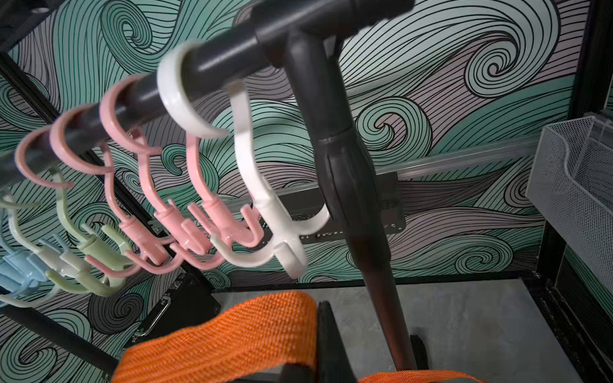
Please report the distance between the lens and the point at (297, 185). Reply in plain English.
It's roughly 0.624 m from the lens.
How far does the point at (330, 279) lie from the point of view of this shot? Reply in plain English.
Somewhere near 0.835 m.
What is the Euclidean distance between the point at (556, 293) and the point at (483, 48)? Reply in plain English.
That's roughly 0.580 m.
